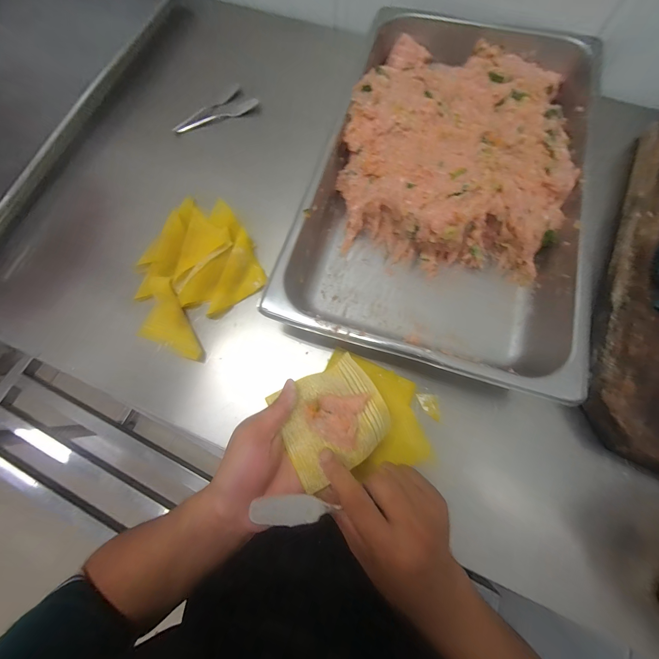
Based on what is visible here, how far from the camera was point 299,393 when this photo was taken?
0.267 m

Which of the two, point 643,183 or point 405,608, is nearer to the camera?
point 405,608

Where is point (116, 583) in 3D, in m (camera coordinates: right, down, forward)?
(-0.194, 0.231, 0.255)

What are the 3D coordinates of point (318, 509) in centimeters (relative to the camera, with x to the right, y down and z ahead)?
(-0.8, 12.9, 20.1)

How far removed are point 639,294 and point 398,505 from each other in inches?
13.95

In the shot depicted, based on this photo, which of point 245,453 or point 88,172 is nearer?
point 245,453

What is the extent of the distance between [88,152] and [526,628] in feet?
3.544

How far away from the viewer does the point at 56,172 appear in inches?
16.53

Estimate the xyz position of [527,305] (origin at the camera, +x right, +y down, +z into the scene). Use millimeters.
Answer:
(233, -28, 330)

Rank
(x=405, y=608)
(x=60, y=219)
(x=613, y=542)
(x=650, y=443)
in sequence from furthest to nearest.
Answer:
(x=60, y=219) → (x=613, y=542) → (x=650, y=443) → (x=405, y=608)

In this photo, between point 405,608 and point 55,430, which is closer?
point 405,608

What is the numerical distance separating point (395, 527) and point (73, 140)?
2.139 feet

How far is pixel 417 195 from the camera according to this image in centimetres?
32.4

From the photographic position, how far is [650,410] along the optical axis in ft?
0.909

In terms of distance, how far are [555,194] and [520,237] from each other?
67 millimetres

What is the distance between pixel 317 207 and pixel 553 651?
0.765 metres

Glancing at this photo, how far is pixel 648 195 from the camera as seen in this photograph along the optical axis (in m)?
0.350

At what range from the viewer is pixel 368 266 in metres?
0.369

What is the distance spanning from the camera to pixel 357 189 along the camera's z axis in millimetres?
355

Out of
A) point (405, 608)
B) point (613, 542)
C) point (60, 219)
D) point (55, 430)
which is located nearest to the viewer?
point (405, 608)

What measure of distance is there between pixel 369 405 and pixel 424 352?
7.4cm

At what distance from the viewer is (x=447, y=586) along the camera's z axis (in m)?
0.223

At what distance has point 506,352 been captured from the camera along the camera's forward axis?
0.318 meters
